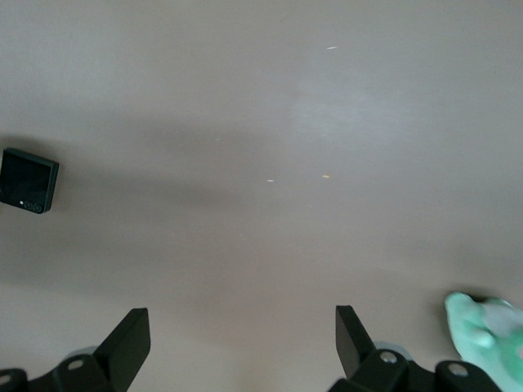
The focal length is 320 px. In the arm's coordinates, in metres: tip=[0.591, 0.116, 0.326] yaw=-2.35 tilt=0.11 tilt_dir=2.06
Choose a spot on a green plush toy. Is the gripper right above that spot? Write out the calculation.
Green plush toy: at (486, 326)
Where the gripper would land: (261, 191)
Gap right in the image ≈ 0.310 m
Gap up in the image ≈ -0.176 m
Image right, in the arm's axes = (cos(yaw), sin(yaw)) = (cos(-2.35), sin(-2.35)) = (-0.703, -0.711)
Image up, in the arm's axes = (-sin(yaw), cos(yaw)) = (0.711, -0.703)
Move = gap right × image right + gap up × image up = 0.310 × (-0.703, -0.711) + (-0.176) × (0.711, -0.703) = (-0.343, -0.097) m
Target = tip + move = (0.591, 0.116) + (-0.343, -0.097) = (0.248, 0.019) m
Length of the move = √((-0.343)² + (-0.097)²) = 0.356 m
Lined up (within 0.02 m)? 0.356 ≥ 0.02, so no
